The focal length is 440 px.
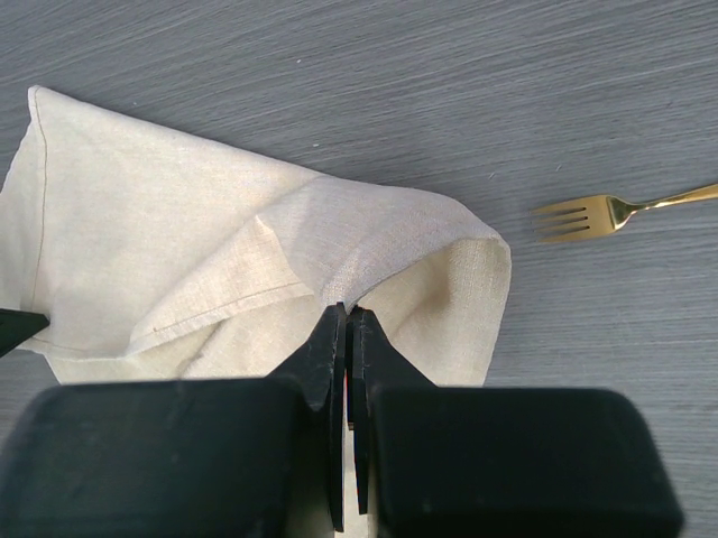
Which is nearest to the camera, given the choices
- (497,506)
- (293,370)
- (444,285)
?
(497,506)

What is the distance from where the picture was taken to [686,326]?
243 mm

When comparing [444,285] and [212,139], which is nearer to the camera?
[444,285]

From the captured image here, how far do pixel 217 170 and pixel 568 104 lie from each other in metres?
0.249

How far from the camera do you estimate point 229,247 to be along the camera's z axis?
31.6cm

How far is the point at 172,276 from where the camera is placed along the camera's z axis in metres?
0.356

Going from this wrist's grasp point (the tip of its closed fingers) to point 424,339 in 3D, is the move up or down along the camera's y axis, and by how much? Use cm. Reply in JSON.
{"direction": "down", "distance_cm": 2.1}

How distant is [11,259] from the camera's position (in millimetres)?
418

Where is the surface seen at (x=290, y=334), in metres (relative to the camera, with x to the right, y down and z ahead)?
(-0.051, 0.048, 0.317)

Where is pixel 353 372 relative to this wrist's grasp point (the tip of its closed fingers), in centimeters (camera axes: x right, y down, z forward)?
(0.1, 0.4, -5.8)

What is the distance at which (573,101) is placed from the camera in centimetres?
25.9

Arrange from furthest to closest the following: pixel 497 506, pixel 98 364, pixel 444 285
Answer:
pixel 98 364, pixel 444 285, pixel 497 506

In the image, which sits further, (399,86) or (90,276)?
(90,276)

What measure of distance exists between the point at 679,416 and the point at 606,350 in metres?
0.051

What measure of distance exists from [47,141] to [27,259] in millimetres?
112

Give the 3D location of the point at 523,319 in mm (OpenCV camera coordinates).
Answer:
(100, 32, 271)

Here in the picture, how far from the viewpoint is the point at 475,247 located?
206 millimetres

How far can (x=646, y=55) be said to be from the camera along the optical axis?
0.247 metres

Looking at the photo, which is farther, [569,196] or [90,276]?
[90,276]

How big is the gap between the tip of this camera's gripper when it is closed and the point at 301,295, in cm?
16.3

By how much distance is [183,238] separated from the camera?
35.2cm

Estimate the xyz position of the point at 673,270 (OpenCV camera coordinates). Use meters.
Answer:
(0.176, 0.001, 0.244)

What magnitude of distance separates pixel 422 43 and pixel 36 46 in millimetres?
363

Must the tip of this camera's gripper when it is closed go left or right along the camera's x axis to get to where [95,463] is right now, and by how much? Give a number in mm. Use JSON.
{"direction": "left", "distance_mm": 16}

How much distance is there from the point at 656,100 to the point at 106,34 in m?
0.422

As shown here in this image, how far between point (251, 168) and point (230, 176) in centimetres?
2.0

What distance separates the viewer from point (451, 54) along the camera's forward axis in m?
0.281
